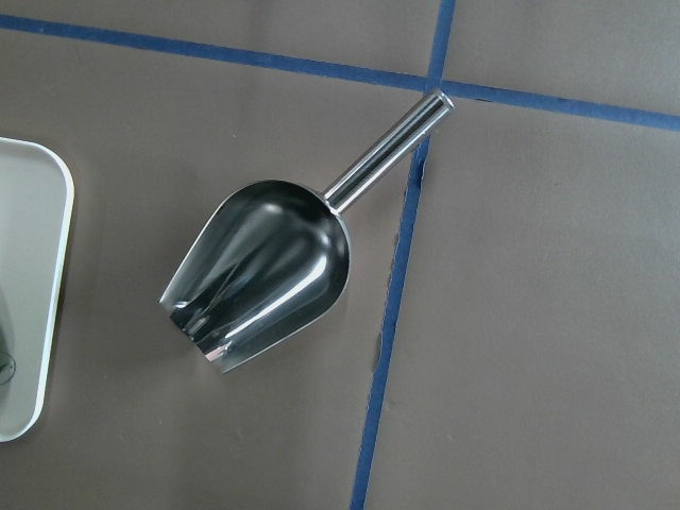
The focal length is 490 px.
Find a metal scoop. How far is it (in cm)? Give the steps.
Pixel: (266, 268)
Edges: (191, 339), (439, 91)
Size in pixels = sqrt((439 - 191)^2 + (339 - 91)^2) = 351 px
Physical size: about 23.8 cm
Distance = focal length * physical size / size in pixels = 490 * 23.8 / 351 = 33.2 cm
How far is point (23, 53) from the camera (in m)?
0.360
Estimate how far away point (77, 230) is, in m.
0.364
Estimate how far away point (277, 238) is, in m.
0.323
